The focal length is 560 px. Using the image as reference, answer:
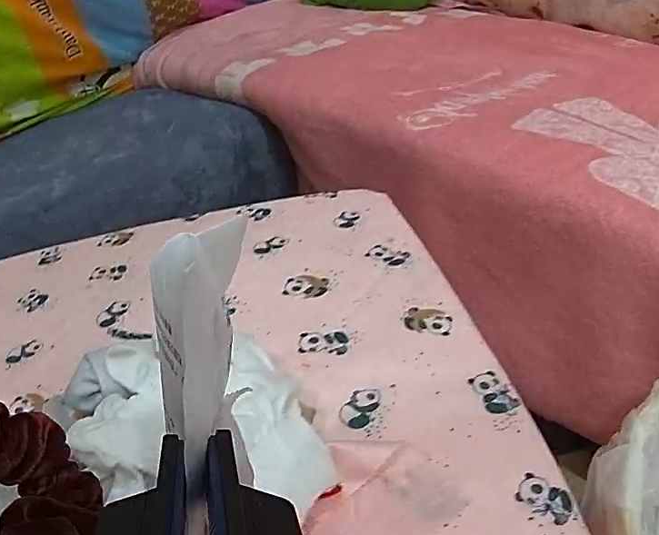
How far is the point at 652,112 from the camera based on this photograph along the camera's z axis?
1.944 ft

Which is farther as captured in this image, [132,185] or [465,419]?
[132,185]

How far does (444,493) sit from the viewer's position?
276mm

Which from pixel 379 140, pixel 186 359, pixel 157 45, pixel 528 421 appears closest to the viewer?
pixel 186 359

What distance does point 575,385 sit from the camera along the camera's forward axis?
19.20 inches

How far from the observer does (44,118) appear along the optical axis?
0.949 metres

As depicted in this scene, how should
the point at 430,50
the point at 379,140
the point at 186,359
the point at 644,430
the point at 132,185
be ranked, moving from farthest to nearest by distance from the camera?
the point at 430,50 > the point at 132,185 > the point at 379,140 > the point at 644,430 > the point at 186,359

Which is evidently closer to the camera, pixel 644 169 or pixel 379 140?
pixel 644 169

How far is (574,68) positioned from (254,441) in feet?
2.384

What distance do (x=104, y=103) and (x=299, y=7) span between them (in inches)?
18.87

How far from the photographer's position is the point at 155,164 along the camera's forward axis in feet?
2.450

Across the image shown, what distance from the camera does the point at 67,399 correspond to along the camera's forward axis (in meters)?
0.313

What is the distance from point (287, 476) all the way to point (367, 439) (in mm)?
67

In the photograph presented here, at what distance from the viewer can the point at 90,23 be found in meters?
0.921

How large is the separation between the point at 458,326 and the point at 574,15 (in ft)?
3.043

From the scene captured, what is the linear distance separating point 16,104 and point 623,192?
0.963 m

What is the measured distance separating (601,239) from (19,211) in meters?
0.654

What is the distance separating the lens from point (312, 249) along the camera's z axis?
47.7 cm

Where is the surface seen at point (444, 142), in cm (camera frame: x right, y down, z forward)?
(12.0, -12.6, 55.5)

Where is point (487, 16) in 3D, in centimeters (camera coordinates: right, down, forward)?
(33.9, -49.9, 102.9)

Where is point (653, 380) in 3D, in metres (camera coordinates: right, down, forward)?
(0.284, 0.085, 0.421)

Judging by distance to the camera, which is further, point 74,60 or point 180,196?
point 74,60

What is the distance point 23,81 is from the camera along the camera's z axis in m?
0.873
